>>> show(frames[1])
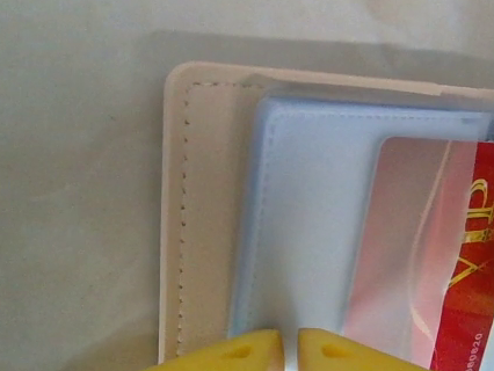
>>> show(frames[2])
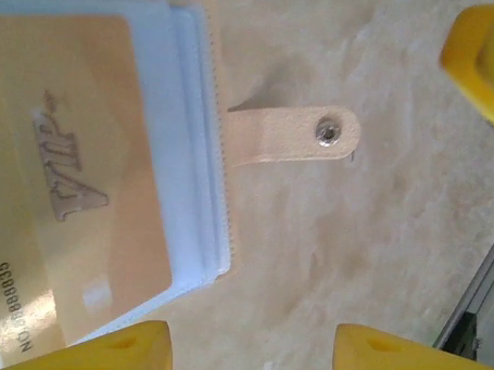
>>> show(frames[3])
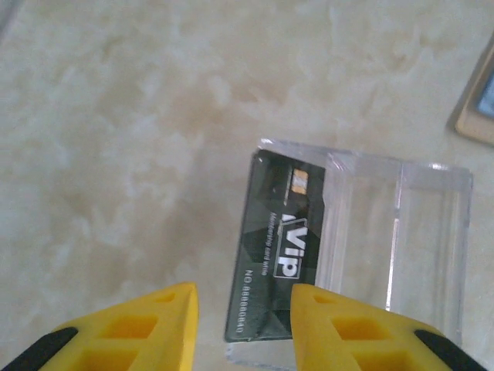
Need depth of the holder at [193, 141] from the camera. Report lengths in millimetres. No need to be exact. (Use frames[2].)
Estimated at 144 mm.
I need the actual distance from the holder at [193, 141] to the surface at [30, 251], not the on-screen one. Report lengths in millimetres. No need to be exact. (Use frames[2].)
They're about 60 mm apart.
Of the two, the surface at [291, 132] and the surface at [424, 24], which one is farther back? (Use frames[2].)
The surface at [424, 24] is farther.
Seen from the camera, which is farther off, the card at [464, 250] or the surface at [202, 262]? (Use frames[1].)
I'd go with the card at [464, 250].
